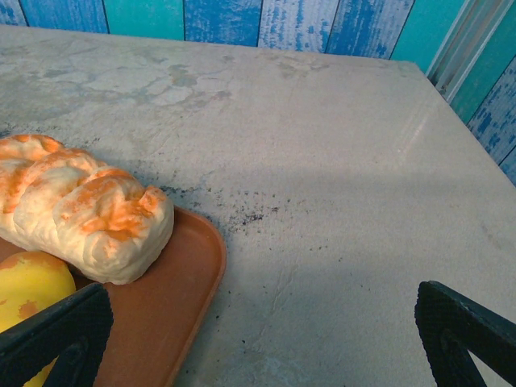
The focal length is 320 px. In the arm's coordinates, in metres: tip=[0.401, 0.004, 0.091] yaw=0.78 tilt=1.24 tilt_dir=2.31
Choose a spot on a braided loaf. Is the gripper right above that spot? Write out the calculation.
Braided loaf: at (89, 210)
Going straight down, the gripper lands at: (241, 371)
Offset right in the image ~ -0.080 m
Offset up in the image ~ 0.055 m
Image right, in the arm's axes = (cos(yaw), sin(yaw)) = (cos(0.78), sin(0.78)) = (0.711, 0.703)
Image up, in the arm's axes = (-sin(yaw), cos(yaw)) = (-0.703, 0.711)
Move = offset right * image right + offset up * image up = -0.080 * (0.711, 0.703) + 0.055 * (-0.703, 0.711) = (-0.096, -0.017) m
New position = tip + move = (0.401, 0.004) + (-0.096, -0.017) = (0.305, -0.013) m
Length of the move = sqrt((-0.096)**2 + (-0.017)**2) = 0.097 m
Lined up (within 0.02 m)? 0.097 >= 0.02, so no
